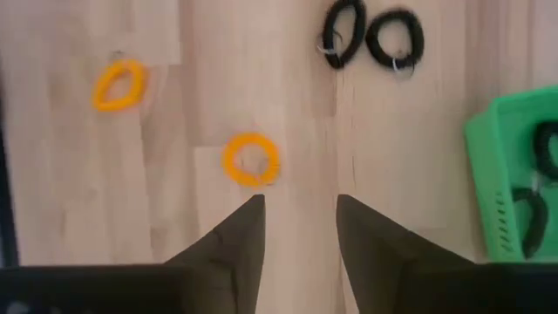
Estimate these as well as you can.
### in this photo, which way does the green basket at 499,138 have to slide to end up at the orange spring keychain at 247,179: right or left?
left

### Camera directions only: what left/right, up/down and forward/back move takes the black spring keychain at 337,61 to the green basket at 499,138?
0.096 m to the right / 0.071 m down / 0.058 m back

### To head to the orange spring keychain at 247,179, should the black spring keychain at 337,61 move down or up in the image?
down

